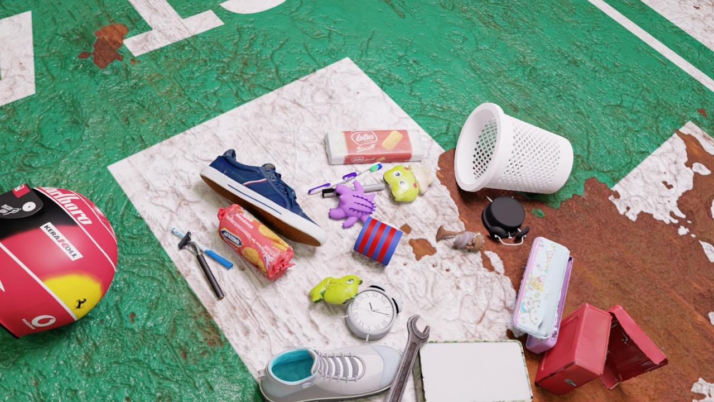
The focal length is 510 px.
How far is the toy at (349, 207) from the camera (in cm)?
107.0
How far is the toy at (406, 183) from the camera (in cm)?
113.6
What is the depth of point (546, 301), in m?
0.960
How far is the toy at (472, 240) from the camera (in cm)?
107.9
